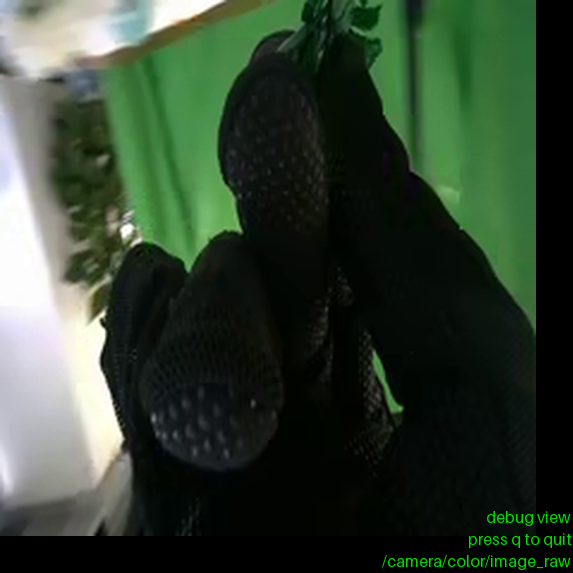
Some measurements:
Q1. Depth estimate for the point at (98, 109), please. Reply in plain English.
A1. About 8.8 feet.

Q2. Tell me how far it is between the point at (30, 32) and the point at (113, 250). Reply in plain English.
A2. Around 9.9 feet, point to point.

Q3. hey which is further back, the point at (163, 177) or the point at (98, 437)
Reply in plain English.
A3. It's the point at (98, 437).

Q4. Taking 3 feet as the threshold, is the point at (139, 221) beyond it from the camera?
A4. Yes

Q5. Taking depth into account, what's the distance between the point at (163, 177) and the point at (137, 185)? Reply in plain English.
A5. The distance is about 0.5 feet.

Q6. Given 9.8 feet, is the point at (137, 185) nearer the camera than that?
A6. Yes

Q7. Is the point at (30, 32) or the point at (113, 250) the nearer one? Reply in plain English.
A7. Pretty sure it's the point at (30, 32).

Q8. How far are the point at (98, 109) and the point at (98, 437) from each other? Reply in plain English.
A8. Estimated: 6.5 feet.

